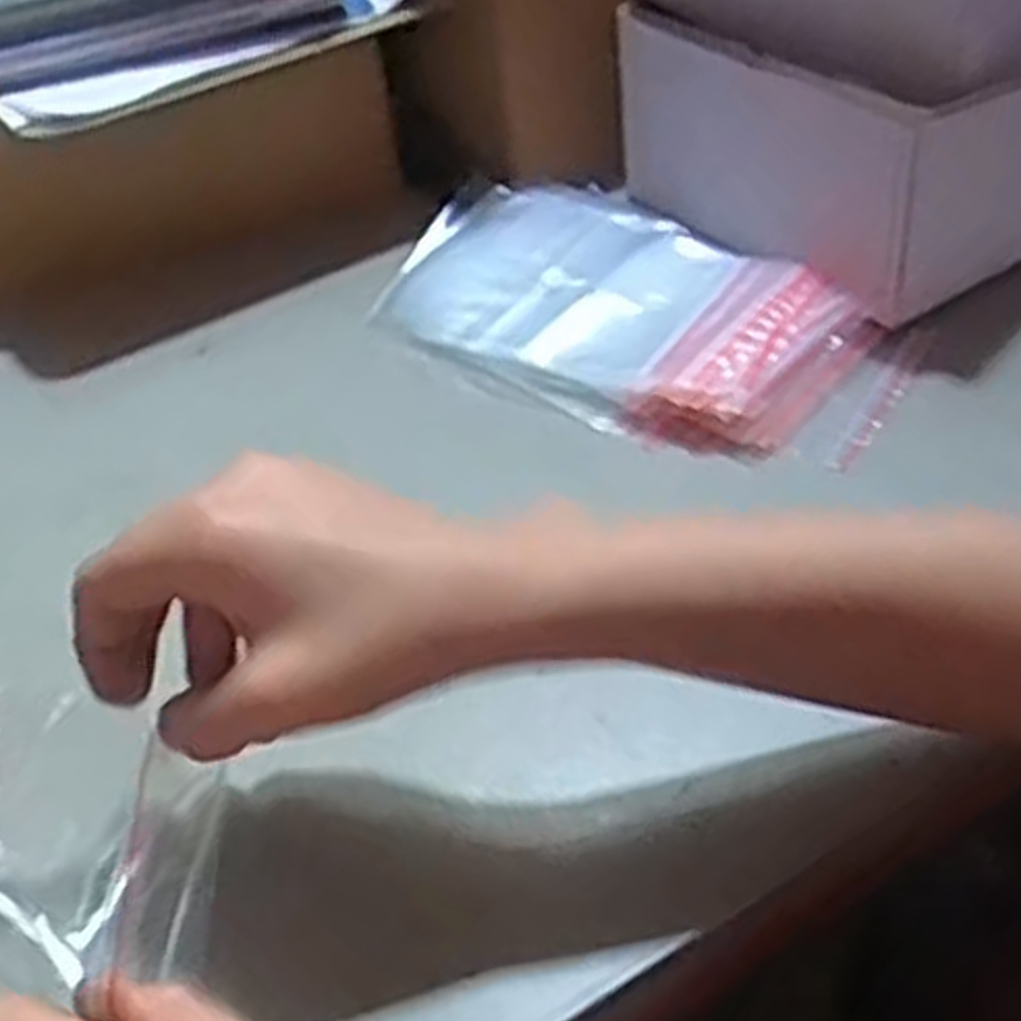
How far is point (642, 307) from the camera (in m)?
0.65
